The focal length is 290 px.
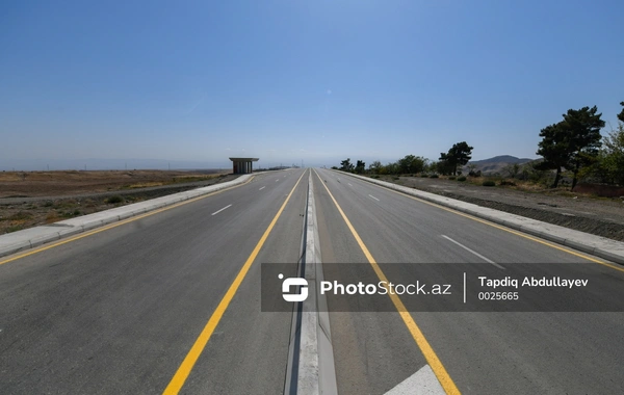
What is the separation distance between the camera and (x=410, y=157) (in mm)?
71188

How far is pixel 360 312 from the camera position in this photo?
14.9ft

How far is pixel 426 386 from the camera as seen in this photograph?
2.98m

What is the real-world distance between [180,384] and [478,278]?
18.7 ft

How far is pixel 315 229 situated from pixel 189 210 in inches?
297

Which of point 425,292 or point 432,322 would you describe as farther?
point 425,292

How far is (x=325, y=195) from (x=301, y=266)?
1524 centimetres

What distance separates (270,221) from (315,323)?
802 centimetres

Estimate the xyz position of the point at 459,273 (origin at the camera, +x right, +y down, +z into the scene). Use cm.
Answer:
(316, 164, 621)

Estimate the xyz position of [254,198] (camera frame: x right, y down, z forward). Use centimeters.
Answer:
(-395, 4, 1978)

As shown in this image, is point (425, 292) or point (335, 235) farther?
point (335, 235)

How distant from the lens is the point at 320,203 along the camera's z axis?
1755 cm

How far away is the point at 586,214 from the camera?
501 inches

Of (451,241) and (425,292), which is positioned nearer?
(425,292)

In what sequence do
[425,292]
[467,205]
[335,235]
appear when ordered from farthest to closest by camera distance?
[467,205] > [335,235] > [425,292]

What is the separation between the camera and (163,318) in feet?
14.0

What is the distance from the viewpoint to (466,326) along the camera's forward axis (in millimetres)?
4160

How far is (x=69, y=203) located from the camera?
749 inches

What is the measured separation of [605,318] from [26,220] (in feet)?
63.1

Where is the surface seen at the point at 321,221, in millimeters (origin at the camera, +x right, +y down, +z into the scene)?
(403, 998, 11812)

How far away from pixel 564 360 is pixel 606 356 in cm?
60

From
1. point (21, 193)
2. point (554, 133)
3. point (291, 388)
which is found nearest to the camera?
point (291, 388)

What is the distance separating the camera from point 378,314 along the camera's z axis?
14.7ft
